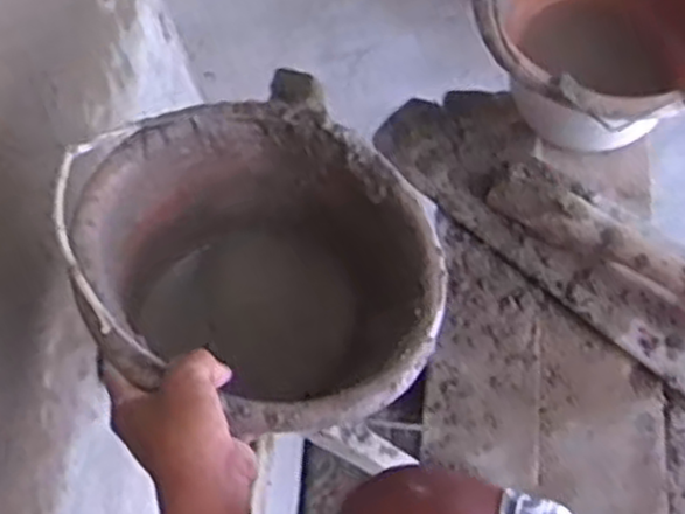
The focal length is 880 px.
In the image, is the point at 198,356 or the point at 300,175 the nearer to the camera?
the point at 198,356

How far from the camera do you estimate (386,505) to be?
1.510 ft

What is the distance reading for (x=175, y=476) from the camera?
19.33 inches

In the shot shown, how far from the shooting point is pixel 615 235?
2.734ft

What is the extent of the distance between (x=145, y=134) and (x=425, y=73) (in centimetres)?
62.8

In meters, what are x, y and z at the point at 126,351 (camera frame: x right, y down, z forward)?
(-0.134, 0.058, 0.550)

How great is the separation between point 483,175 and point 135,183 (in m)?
0.420

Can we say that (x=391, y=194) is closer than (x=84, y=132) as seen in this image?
Yes

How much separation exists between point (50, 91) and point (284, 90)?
0.302m

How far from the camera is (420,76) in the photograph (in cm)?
119.8

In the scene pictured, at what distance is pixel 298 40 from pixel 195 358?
2.376ft

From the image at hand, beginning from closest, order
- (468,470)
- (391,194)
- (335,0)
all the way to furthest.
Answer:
(391,194), (468,470), (335,0)

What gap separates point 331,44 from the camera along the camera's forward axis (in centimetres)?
118.0

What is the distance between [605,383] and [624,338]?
4.9 centimetres

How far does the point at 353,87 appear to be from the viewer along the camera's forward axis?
1.261 m

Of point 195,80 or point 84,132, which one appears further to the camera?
point 195,80

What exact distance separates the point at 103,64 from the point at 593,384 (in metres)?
0.594

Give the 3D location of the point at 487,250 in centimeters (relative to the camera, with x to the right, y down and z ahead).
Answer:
(15.0, -0.7, 90.8)

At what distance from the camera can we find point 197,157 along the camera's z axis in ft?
2.221

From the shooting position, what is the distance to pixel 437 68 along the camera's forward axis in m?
1.171

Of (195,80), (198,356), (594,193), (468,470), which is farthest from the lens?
(195,80)

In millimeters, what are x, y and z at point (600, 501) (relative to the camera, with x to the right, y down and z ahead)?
(244, 231, 827)

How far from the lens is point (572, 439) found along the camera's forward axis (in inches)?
33.44
